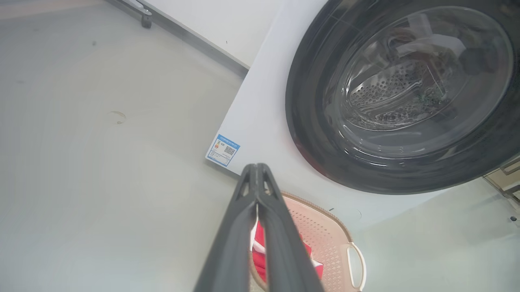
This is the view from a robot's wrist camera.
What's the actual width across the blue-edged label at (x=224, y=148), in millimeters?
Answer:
About 69 mm, judging by the image.
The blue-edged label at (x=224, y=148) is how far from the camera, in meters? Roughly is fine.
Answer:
Roughly 0.59 m.
